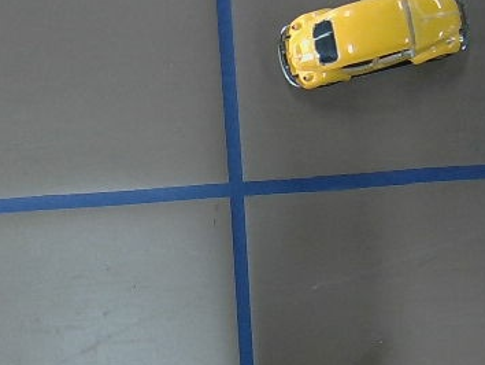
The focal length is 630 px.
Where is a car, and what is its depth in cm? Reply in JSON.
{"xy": [417, 26], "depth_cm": 40.4}
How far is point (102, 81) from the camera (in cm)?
44.6
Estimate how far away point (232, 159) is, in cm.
45.2
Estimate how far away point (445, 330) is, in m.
0.464
